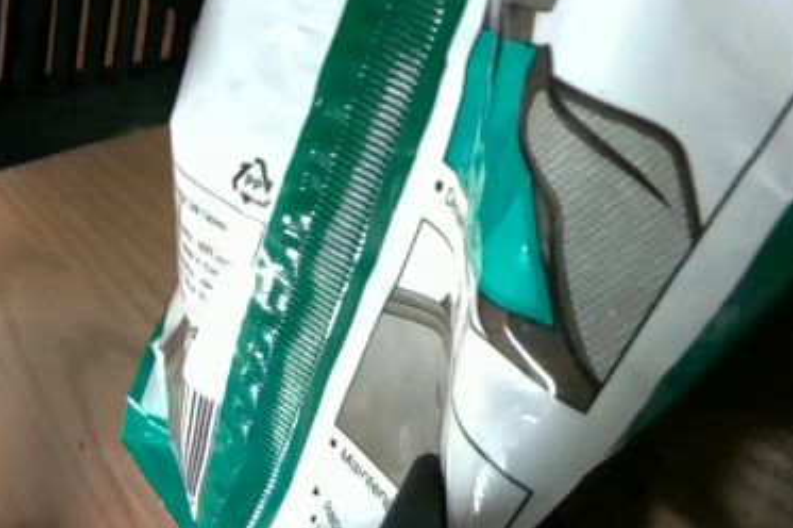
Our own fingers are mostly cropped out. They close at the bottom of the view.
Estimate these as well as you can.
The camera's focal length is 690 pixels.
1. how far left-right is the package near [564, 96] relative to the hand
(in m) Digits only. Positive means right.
+0.011
